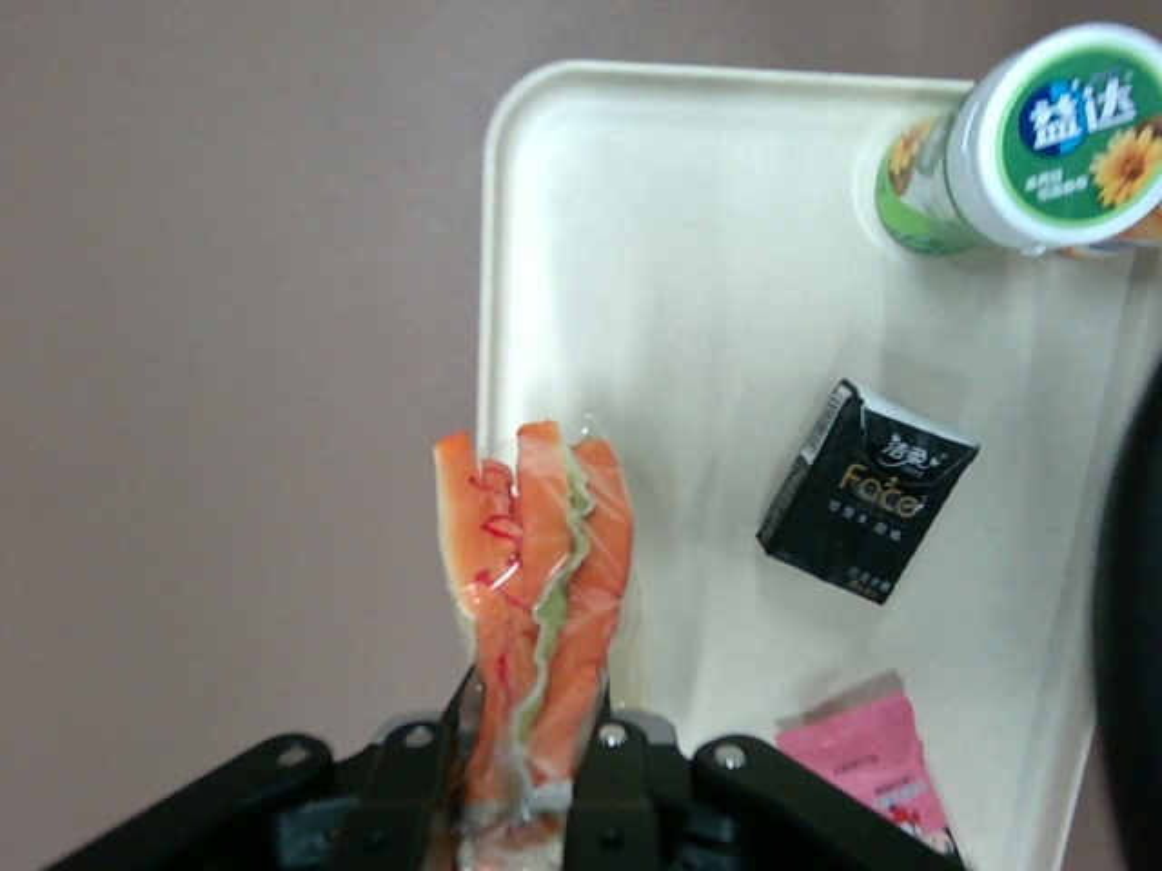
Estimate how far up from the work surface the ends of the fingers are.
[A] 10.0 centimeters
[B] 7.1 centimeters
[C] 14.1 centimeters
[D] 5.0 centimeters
[C] 14.1 centimeters
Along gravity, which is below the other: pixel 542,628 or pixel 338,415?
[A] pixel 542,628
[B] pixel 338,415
[B] pixel 338,415
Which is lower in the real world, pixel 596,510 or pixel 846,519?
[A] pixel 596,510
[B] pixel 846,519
[B] pixel 846,519
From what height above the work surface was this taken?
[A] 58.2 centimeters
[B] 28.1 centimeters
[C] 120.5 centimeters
[B] 28.1 centimeters
